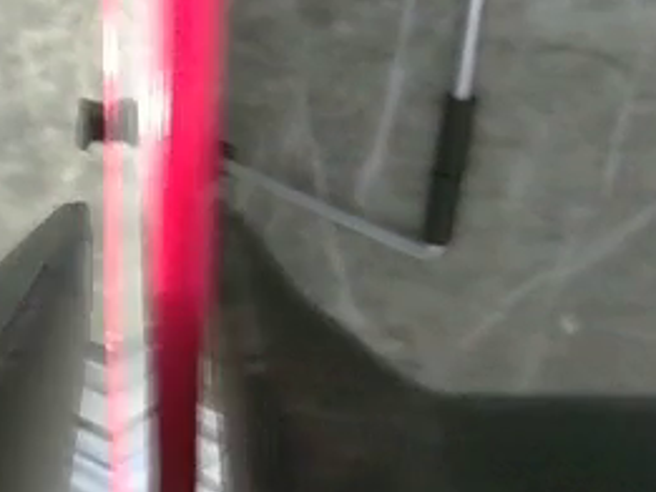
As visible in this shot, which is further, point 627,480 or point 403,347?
point 403,347

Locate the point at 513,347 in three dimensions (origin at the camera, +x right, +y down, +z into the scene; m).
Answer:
(0.061, 0.033, 0.350)

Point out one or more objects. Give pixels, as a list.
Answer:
- wire stand [458, 166]

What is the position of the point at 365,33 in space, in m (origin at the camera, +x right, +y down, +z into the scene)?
(0.013, -0.072, 0.337)

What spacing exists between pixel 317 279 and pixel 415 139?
8.1 centimetres

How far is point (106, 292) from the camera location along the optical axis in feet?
1.624

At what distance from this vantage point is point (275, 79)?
0.371 m

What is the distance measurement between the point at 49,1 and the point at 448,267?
227 mm

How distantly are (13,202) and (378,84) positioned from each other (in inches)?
10.44

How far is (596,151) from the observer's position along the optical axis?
0.992 ft

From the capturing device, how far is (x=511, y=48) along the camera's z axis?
0.306 metres

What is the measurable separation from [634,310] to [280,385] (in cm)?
25.1

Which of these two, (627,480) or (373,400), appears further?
(373,400)

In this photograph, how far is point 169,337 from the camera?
0.115 metres

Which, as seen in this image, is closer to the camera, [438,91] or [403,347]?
[438,91]

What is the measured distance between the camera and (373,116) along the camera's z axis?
34.9cm

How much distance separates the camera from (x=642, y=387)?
1.066 ft

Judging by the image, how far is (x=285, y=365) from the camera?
0.290 feet
